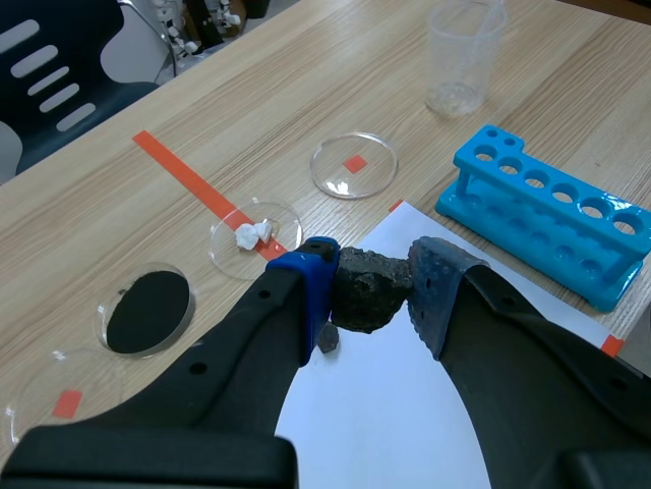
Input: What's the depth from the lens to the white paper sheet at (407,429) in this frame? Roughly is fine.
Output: 28 cm
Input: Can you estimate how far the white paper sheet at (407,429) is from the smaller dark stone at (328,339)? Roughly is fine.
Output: 9 cm
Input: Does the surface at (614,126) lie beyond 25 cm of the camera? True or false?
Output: True
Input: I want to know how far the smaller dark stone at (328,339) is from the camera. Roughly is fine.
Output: 31 cm
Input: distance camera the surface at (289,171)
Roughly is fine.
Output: 43 cm
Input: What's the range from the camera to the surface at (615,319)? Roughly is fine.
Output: 31 cm
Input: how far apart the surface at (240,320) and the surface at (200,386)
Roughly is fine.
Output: 2 cm
